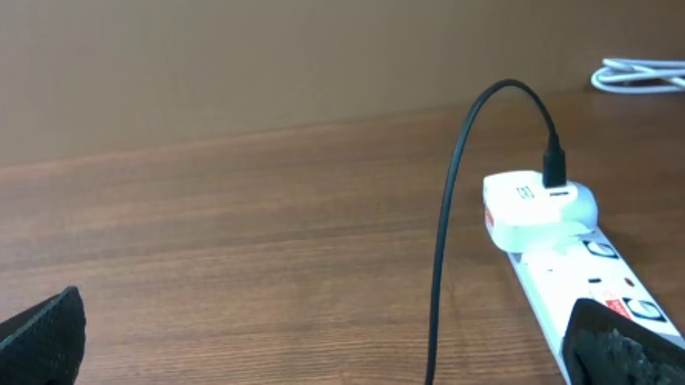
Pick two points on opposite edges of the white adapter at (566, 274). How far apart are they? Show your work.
Physical size ~ 6.8 cm
Edge pixels: (527, 295), (615, 249)
Size in pixels = sqrt((615 - 527)**2 + (295 - 249)**2) = 99 px
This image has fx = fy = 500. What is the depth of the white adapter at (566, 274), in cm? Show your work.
Depth = focal length * physical size / size in pixels = 500 * 6.8 / 99 = 34.3 cm
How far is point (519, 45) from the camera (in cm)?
59.3
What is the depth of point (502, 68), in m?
0.61
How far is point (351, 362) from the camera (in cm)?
30.6
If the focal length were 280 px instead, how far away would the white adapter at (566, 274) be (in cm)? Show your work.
Depth = focal length * physical size / size in pixels = 280 * 6.8 / 99 = 19.2 cm
